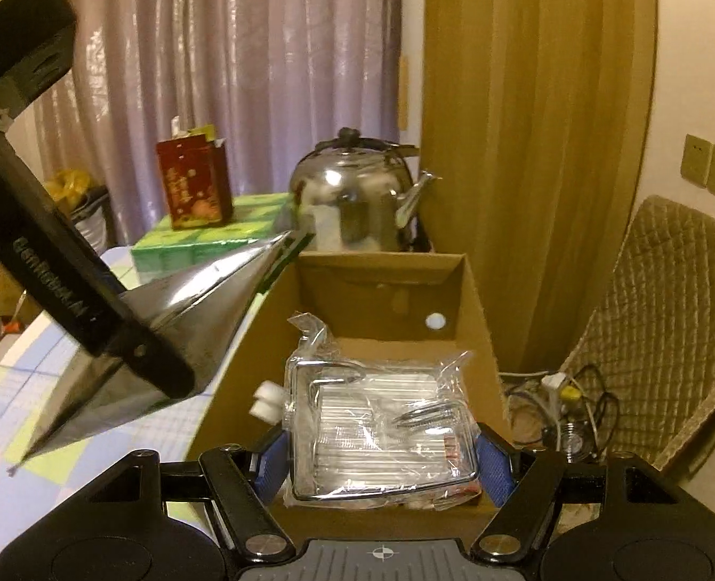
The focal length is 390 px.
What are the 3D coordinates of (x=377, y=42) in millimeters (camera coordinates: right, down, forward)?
(57, -910, 1259)

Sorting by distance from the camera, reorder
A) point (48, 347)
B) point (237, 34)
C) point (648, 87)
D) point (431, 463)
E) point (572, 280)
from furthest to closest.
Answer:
point (237, 34), point (572, 280), point (648, 87), point (48, 347), point (431, 463)

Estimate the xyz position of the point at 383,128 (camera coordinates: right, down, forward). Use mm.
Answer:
(90, -618, 1434)

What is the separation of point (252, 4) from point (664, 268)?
156.3 centimetres

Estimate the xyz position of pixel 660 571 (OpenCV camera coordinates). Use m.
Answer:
(0.046, 0.041, 0.036)

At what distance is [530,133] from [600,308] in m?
0.392

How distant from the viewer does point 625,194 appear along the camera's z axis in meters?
0.711

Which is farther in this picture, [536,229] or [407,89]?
[407,89]

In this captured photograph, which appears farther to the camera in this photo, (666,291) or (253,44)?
(253,44)

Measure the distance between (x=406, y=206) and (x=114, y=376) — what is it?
53.8 centimetres

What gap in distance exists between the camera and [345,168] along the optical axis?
2.076 feet

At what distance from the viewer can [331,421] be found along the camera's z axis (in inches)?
5.28

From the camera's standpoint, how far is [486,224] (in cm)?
77.7

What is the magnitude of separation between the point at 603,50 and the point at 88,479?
1.048 m

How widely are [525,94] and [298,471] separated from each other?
751mm

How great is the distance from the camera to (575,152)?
68.4cm

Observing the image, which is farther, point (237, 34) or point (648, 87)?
point (237, 34)

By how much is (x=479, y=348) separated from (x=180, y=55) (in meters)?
1.562

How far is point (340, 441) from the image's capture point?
129mm

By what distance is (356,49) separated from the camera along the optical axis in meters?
1.287

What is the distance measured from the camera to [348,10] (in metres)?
1.214

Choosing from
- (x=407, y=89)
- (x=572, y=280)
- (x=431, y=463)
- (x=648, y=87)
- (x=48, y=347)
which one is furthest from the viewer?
(x=407, y=89)

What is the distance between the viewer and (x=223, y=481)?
0.244 ft
